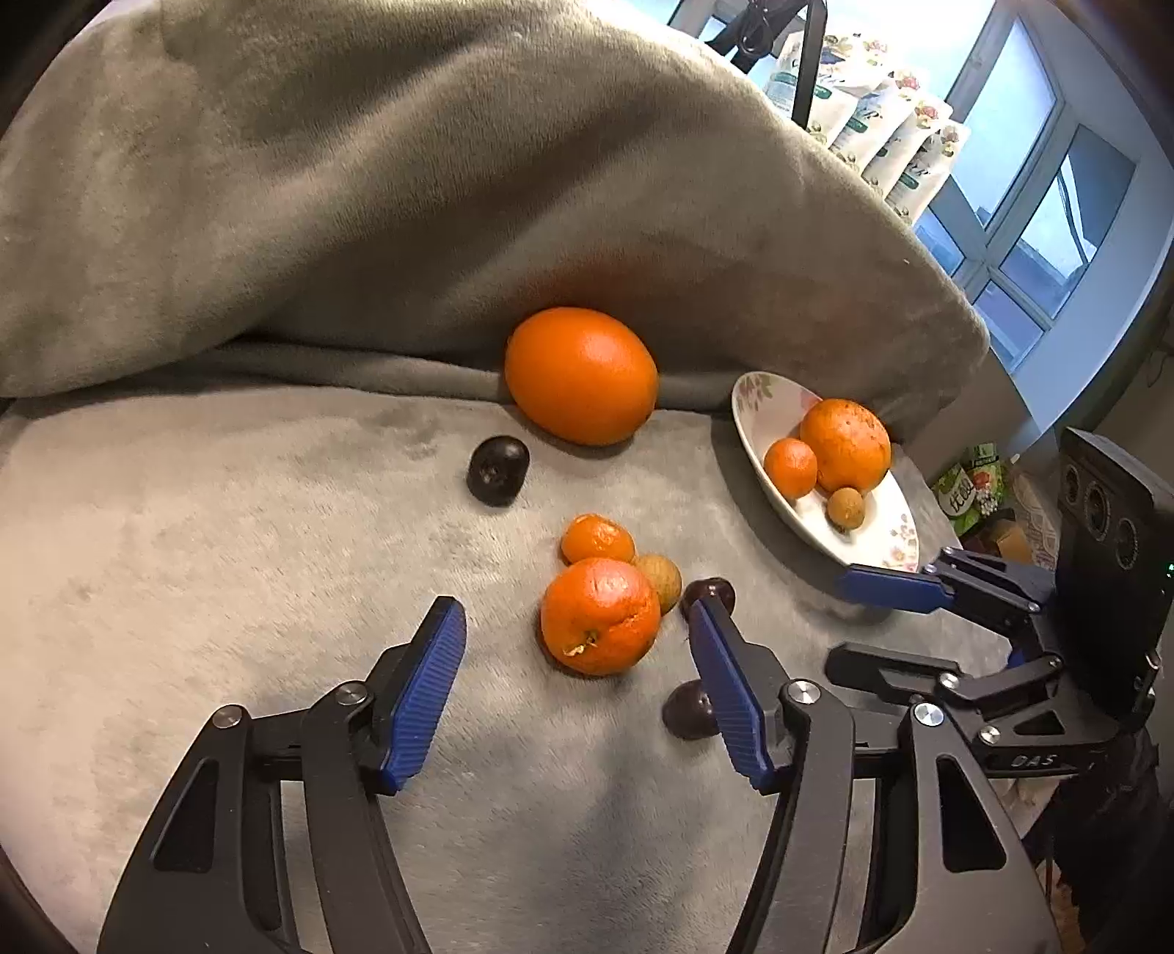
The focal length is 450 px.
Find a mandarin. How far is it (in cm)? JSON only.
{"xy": [600, 615], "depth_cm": 13.7}
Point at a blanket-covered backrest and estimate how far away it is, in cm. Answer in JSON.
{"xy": [441, 184], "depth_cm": 13.0}
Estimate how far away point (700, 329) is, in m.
0.24
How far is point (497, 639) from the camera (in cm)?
14.9
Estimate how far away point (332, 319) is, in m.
0.17
